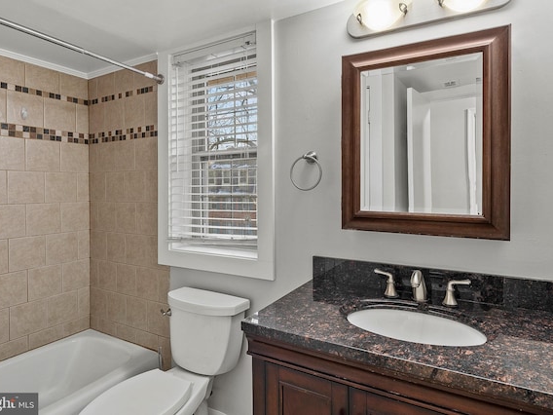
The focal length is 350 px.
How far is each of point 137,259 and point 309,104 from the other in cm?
161

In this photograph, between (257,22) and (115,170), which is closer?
(257,22)

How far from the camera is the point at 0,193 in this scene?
225cm

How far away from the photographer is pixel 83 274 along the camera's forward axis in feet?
8.95

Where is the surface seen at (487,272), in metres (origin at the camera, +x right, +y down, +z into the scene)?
(0.82, 0.25, 1.35)

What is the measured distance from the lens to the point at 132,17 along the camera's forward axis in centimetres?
180

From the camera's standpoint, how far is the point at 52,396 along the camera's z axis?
7.63 feet

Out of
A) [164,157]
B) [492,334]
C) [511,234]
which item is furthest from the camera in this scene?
[164,157]

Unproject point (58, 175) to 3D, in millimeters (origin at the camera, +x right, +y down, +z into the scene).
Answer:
(-1567, -228, 2556)

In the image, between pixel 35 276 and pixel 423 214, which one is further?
pixel 35 276

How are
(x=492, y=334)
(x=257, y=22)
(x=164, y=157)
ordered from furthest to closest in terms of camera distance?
1. (x=164, y=157)
2. (x=257, y=22)
3. (x=492, y=334)

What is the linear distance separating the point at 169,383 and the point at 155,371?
0.16 metres

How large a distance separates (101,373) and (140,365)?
18.7 inches

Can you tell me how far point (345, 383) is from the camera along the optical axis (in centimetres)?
103

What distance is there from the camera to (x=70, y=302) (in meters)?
2.65

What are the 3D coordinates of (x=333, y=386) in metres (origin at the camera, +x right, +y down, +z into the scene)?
(0.17, 0.54, 1.06)

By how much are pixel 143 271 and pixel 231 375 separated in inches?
36.9

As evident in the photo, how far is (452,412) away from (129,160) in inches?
92.9

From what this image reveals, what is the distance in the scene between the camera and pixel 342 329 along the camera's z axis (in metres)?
1.13

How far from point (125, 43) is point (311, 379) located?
6.97 ft

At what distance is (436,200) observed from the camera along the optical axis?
1.39m

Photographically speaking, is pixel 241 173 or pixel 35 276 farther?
pixel 35 276

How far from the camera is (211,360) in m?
1.87
